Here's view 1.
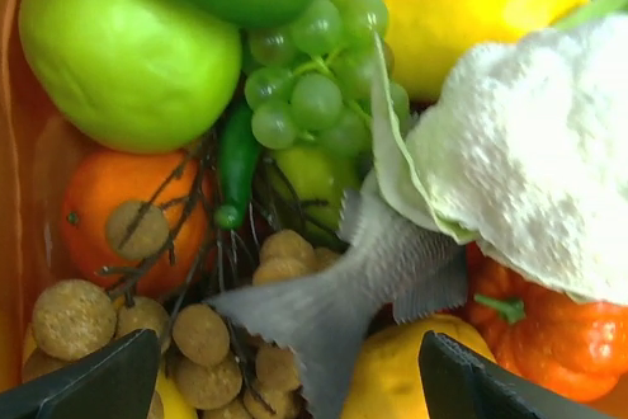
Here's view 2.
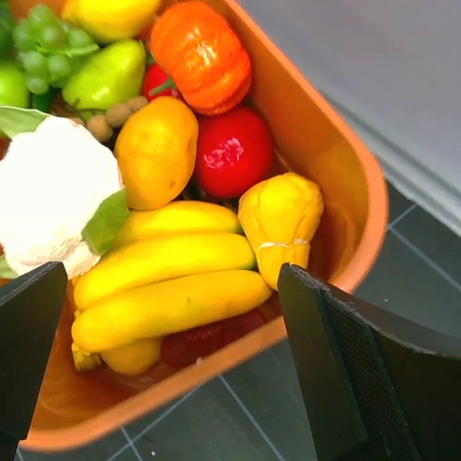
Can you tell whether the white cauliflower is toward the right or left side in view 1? Right
